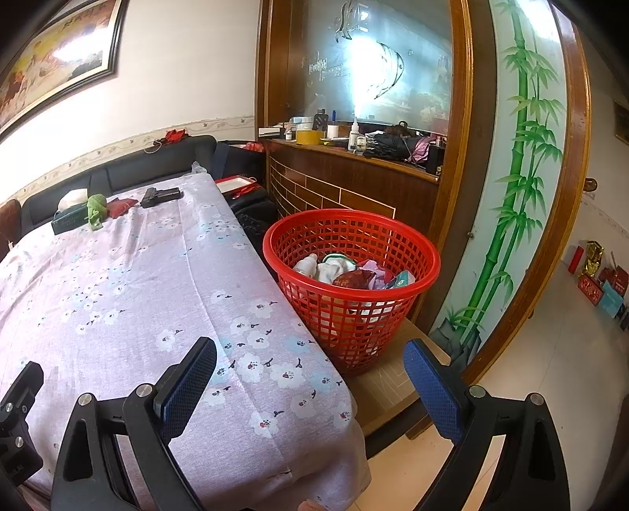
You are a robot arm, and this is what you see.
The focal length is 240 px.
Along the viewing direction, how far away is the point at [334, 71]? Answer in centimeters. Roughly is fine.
The z-distance from the camera to the point at [334, 71] is 78 centimeters.
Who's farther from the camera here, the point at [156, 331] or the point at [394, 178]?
Looking at the point at [156, 331] and the point at [394, 178], the one further back is the point at [394, 178].
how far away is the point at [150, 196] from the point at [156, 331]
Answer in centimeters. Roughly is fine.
The distance separating the point at [156, 331] and the point at [150, 196] is roughly 49 centimeters.
